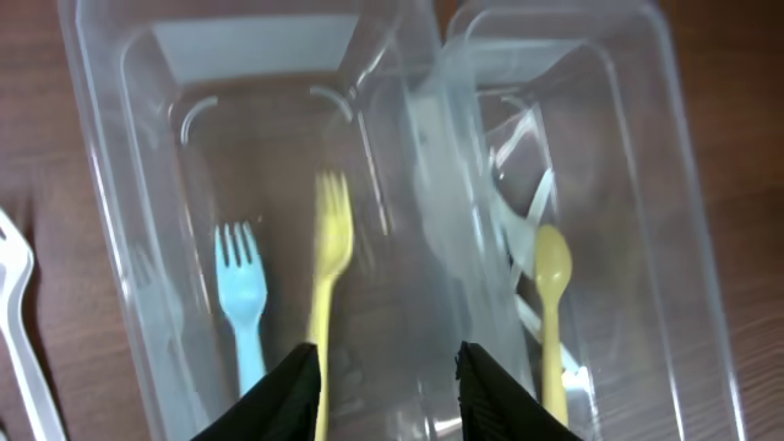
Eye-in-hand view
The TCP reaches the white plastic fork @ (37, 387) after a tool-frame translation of 176 mm left, 88 mm down and 68 mm forward.
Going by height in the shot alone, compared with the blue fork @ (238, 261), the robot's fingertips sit lower.
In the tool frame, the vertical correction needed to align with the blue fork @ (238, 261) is 46 mm down.
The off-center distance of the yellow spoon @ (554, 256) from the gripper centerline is 111 mm right.
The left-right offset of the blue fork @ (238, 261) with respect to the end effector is 86 mm left.
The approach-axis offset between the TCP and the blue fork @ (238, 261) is 119 mm.
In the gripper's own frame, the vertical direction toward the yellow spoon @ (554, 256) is down.
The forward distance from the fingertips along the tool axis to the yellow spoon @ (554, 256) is 164 mm.
